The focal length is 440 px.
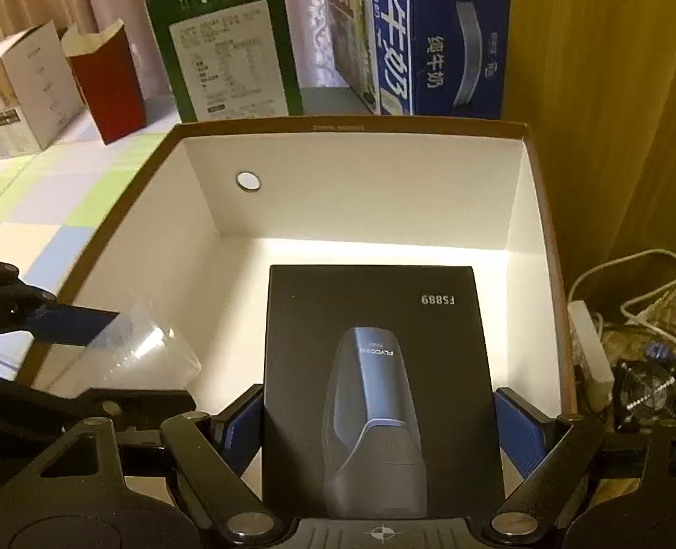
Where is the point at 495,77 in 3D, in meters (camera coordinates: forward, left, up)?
(0.350, -0.133, 0.173)

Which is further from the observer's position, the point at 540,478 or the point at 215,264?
the point at 215,264

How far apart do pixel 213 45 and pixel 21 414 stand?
36.8cm

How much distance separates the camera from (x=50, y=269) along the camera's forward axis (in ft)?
1.33

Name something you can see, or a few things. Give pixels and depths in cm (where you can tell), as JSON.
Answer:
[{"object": "blue milk carton case", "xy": [431, 14], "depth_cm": 29.8}, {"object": "cup", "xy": [154, 349]}, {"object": "black shaver box", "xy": [379, 388]}, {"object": "green carton", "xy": [227, 44], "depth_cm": 37.4}, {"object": "open cardboard box", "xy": [533, 183], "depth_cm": 23.2}, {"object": "white box", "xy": [20, 92], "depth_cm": 51.3}]

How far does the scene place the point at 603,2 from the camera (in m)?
0.37

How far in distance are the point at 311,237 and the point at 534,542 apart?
0.32m

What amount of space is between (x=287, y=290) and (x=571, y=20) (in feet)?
1.55

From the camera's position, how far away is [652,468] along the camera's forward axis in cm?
6.0

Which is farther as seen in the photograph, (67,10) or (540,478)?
(67,10)

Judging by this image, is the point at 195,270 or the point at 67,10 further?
the point at 67,10

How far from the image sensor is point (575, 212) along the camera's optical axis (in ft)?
1.97

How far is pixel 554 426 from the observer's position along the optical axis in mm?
96

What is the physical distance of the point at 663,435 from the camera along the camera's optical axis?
6.8cm

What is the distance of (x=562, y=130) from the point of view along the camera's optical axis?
0.51m

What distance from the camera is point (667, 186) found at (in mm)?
522

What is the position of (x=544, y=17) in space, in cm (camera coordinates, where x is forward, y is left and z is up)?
(40.6, -22.2, 29.1)

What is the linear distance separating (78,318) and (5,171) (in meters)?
0.61
